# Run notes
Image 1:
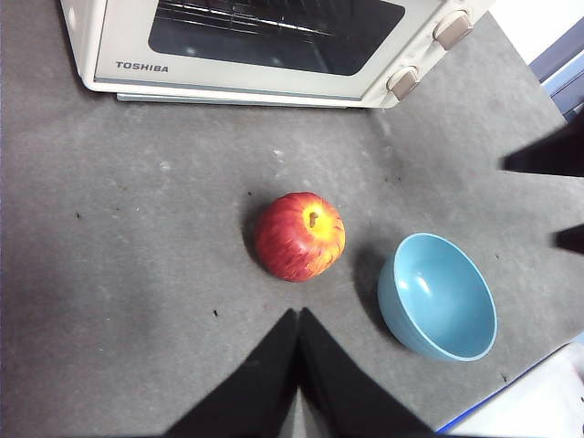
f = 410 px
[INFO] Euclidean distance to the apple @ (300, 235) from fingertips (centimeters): 20.2
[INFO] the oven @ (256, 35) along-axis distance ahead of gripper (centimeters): 27.9
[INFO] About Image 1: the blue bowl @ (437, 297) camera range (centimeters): 43.1
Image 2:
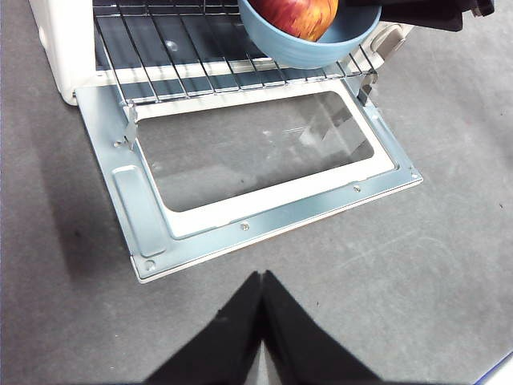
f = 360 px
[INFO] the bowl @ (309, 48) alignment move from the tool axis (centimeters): 3.5 to the right and 7.7 up
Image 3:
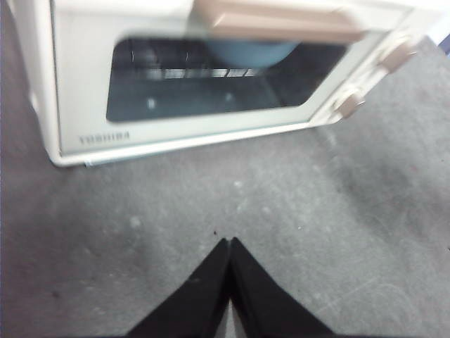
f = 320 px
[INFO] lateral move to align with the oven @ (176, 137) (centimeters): 5.5 to the left
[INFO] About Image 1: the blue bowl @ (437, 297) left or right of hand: right
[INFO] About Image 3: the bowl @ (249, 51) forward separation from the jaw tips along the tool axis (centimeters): 19.6
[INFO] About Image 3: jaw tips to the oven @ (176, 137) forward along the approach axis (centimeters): 20.6
